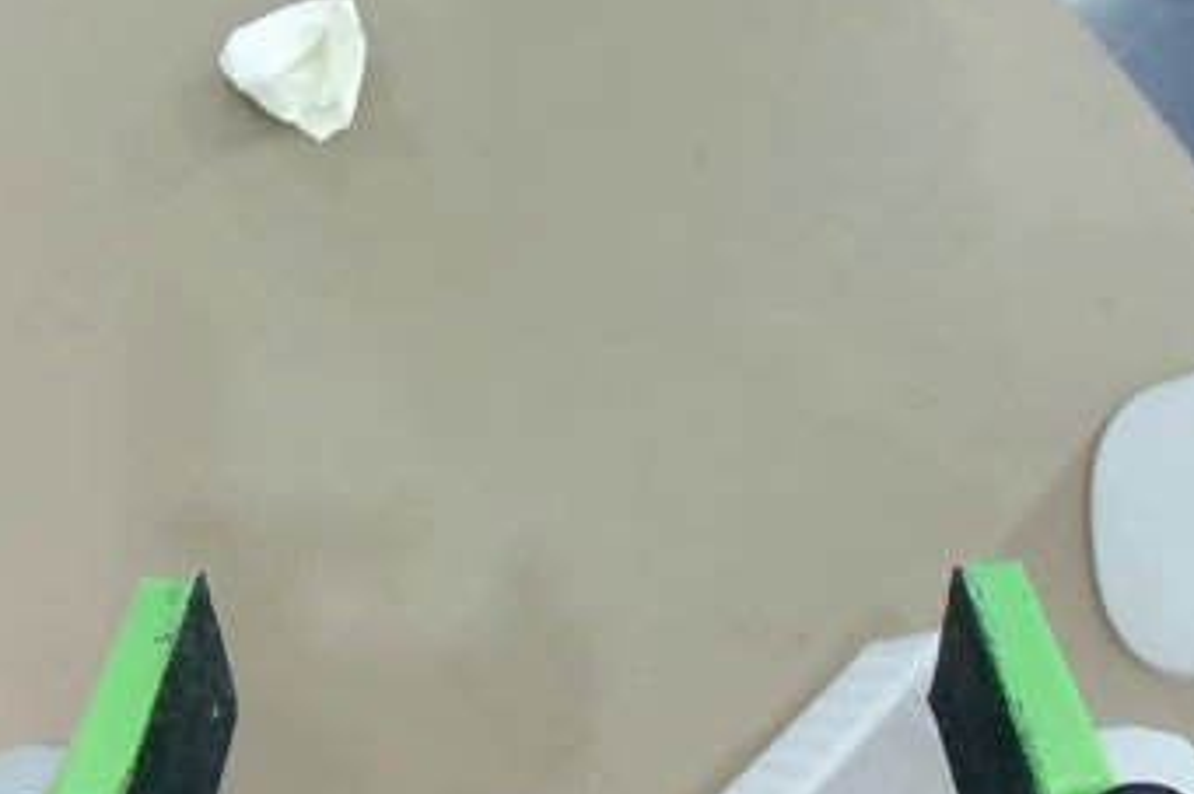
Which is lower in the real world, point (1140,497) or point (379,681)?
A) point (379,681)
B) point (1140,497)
A)
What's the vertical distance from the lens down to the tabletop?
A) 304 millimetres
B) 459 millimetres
B)
